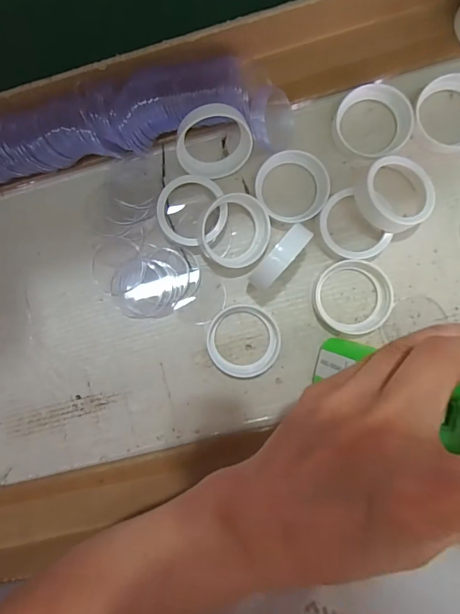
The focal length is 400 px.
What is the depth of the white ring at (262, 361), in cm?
30.6
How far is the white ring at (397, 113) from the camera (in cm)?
29.9
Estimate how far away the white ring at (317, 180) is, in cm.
30.3
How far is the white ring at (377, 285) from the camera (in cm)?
29.9
